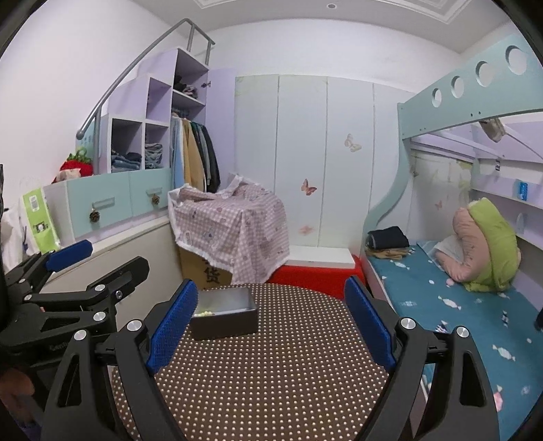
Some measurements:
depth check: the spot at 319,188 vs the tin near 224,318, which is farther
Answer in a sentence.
Of the spot at 319,188 and the tin near 224,318, the one with the larger depth is the spot at 319,188.

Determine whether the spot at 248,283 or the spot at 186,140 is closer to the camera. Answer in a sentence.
Of the spot at 248,283 and the spot at 186,140, the one in front from the camera's view is the spot at 248,283.

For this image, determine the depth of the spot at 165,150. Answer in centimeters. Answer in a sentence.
From the viewpoint of this photo, the spot at 165,150 is 120 cm away.

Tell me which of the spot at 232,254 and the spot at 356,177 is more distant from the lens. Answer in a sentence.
Between the spot at 232,254 and the spot at 356,177, the object deeper in the scene is the spot at 356,177.

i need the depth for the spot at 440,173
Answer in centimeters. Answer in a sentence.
The camera sees the spot at 440,173 at a depth of 142 cm.

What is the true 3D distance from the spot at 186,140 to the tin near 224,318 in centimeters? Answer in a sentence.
In the real scene, the spot at 186,140 and the tin near 224,318 are separated by 124 cm, point to point.

